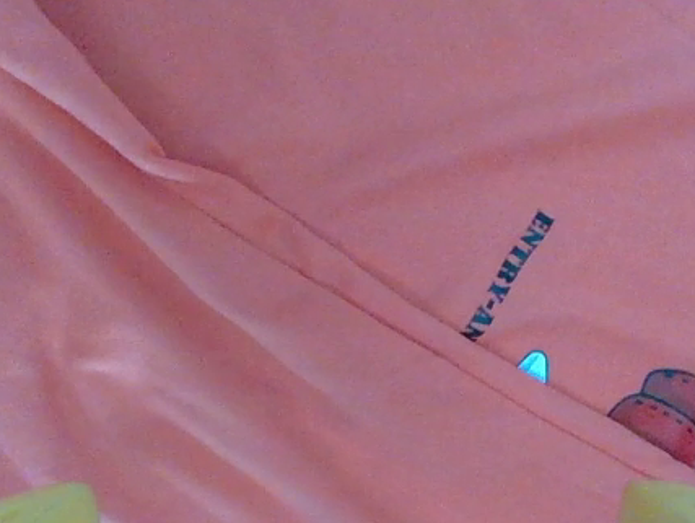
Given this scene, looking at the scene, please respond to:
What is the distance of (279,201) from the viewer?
0.157 m

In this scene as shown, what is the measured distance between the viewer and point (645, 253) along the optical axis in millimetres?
187

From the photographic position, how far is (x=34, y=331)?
5.95 inches

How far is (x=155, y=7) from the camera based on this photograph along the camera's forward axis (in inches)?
5.46

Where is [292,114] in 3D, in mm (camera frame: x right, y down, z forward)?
(-13, -35, 152)

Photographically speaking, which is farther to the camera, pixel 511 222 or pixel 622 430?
pixel 622 430

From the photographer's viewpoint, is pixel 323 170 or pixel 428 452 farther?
pixel 428 452

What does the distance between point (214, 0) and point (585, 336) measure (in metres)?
0.137

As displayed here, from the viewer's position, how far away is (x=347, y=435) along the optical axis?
0.589ft

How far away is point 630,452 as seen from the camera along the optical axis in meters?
0.207

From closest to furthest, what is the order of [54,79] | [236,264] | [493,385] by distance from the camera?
[54,79] < [236,264] < [493,385]

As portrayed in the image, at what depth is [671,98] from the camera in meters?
0.175

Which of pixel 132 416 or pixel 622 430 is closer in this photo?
pixel 132 416

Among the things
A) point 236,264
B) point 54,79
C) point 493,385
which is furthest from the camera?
point 493,385

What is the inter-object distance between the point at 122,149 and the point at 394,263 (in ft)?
0.237

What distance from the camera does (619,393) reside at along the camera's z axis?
200 mm

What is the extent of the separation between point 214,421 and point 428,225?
0.077 meters

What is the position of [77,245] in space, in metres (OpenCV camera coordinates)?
(-0.062, -0.004, 0.148)

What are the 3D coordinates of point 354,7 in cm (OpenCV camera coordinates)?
(0.2, -5.9, 14.9)

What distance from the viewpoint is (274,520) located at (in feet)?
0.595

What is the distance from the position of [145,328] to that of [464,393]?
91 mm

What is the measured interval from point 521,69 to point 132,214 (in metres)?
0.102

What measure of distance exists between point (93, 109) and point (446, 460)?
0.445 ft
